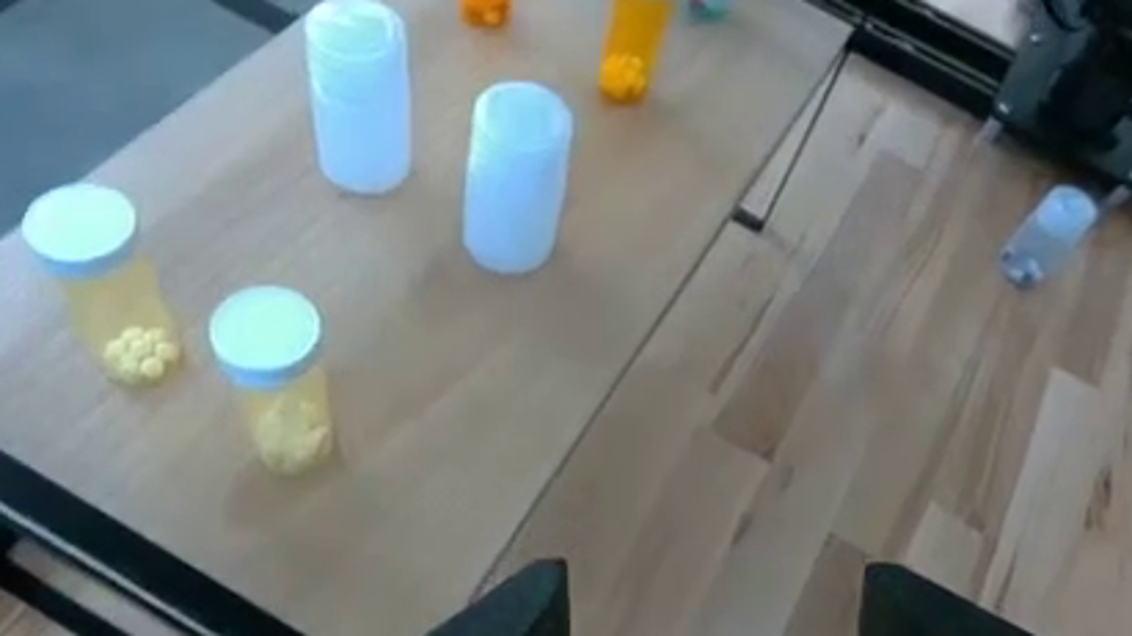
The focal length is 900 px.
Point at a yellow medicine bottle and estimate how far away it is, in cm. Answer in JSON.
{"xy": [78, 224], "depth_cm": 22.9}
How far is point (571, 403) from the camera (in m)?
0.304
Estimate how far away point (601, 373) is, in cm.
31.3
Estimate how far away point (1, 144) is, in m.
1.486
